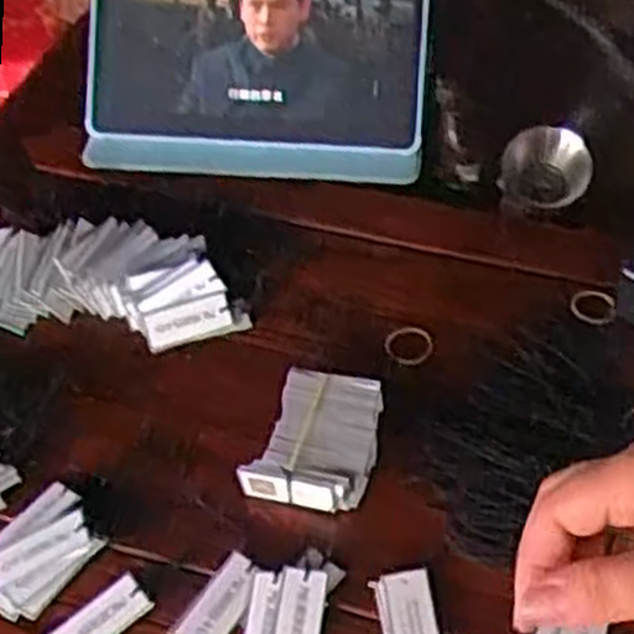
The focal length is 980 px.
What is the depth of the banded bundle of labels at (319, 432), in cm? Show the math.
Endpoints: (326, 372), (299, 507)
Real span: about 8.5 cm
Span in pixels = sqrt((326 - 299)^2 + (507 - 372)^2) = 138 px
Distance = focal length * real span / span in pixels = 980 * 8.5 / 138 = 60.4 cm
